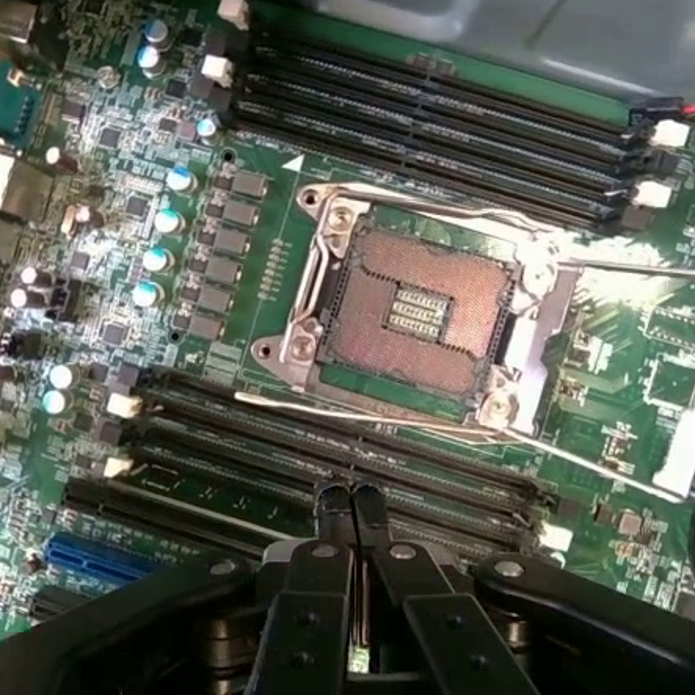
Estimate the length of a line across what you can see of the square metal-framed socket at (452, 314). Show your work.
True span ≈ 8.4 cm
Edge pixels: (303, 270), (545, 342)
Apparent span = √((545 - 303)² + (342 - 270)²) = 252 px
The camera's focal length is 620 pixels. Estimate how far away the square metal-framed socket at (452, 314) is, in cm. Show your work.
Distance = focal length · true span / apparent span = 620 · 8.4 / 252 = 20.7 cm
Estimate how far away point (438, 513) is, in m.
0.212
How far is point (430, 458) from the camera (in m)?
0.211
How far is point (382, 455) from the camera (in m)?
0.214
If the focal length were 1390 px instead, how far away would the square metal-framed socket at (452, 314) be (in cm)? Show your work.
Distance = focal length · true span / apparent span = 1390 · 8.4 / 252 = 46.3 cm
